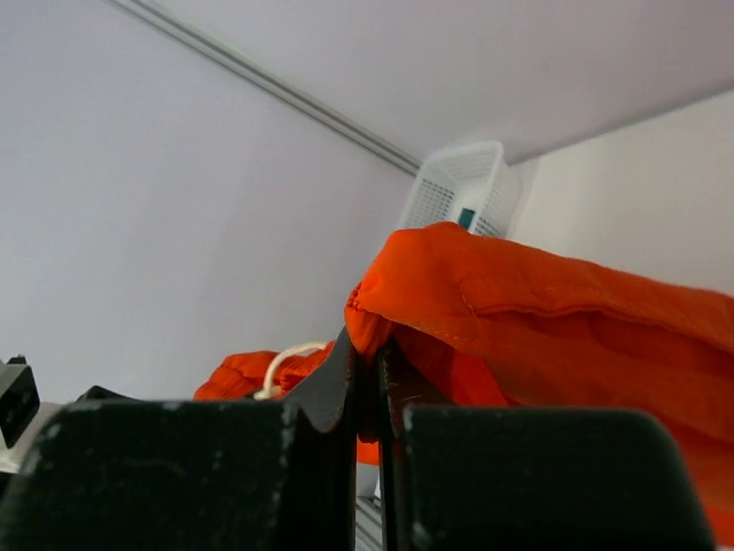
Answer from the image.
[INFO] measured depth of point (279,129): 86.6 centimeters
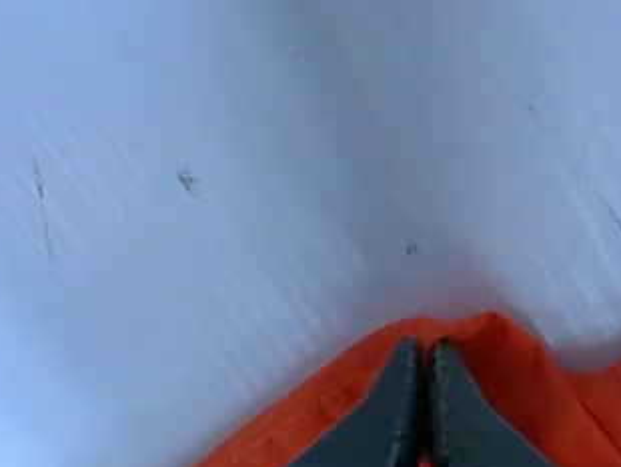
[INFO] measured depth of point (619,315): 14.1 centimeters
